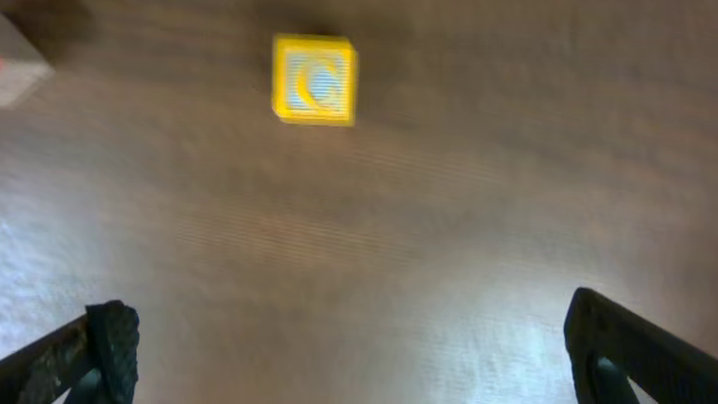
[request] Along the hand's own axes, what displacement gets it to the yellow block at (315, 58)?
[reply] left: 0.3 inches, up: 1.7 inches and forward: 3.7 inches
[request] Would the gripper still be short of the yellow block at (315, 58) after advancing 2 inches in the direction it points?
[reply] yes
